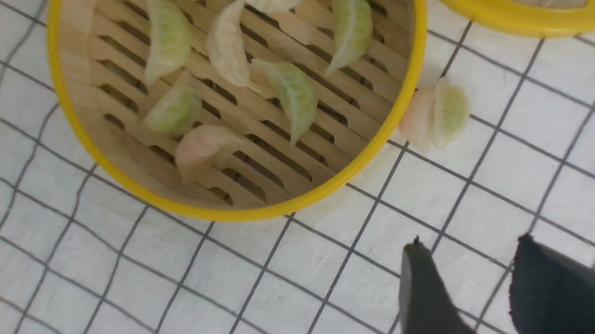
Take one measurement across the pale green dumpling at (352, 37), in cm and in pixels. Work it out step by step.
Real size ≈ 2.2 cm
Edges: (334, 36), (370, 39)
Size in the image = sqrt((370 - 334)^2 + (39 - 36)^2) = 36 px
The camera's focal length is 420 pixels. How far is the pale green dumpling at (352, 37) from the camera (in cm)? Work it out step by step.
Depth = focal length * real size / size in the image = 420 * 2.2 / 36 = 25.7 cm
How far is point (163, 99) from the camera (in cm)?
26.8
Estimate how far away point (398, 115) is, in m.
0.23
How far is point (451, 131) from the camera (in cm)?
27.0
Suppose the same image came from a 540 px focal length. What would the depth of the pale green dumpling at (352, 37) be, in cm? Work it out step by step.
Depth = focal length * real size / size in the image = 540 * 2.2 / 36 = 33.0 cm
